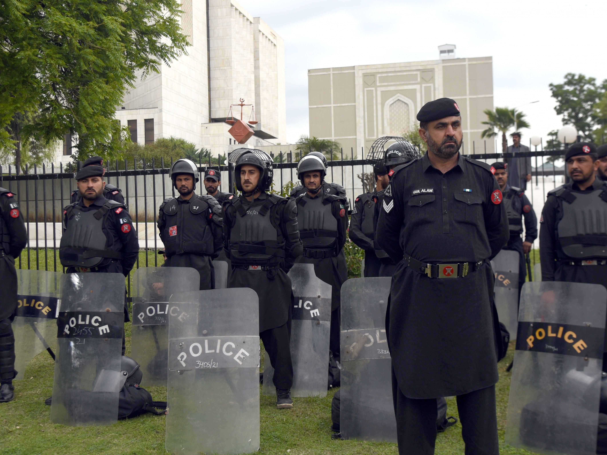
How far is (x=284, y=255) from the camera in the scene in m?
5.24

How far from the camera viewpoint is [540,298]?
411 cm

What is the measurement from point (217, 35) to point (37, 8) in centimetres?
6993

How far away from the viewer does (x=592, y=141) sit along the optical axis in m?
6.46

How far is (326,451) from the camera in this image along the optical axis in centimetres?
406

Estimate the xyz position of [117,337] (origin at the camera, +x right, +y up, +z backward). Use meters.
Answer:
(-1.55, -0.91, -4.86)

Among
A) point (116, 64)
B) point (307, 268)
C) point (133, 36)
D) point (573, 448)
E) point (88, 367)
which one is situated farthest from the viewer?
point (133, 36)

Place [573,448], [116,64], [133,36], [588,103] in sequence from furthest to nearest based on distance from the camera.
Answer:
[588,103]
[133,36]
[116,64]
[573,448]

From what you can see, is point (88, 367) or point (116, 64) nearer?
point (88, 367)

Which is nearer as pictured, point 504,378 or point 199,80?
point 504,378

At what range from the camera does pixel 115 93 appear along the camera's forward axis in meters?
11.6

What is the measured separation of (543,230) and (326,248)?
213 cm

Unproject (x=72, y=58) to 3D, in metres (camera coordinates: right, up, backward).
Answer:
(-4.15, 3.03, -10.50)

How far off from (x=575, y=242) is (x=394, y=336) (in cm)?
235

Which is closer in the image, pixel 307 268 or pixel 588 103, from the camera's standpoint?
pixel 307 268

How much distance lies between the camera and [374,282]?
4.34 metres

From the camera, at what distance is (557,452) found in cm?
384

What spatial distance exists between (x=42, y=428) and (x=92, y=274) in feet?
4.14

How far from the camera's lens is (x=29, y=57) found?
9520 millimetres

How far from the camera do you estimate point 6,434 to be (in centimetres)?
451

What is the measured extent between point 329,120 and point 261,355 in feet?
238

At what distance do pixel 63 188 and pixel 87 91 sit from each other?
132 inches

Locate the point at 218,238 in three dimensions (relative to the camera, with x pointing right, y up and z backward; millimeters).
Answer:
(-932, -115, -6430)
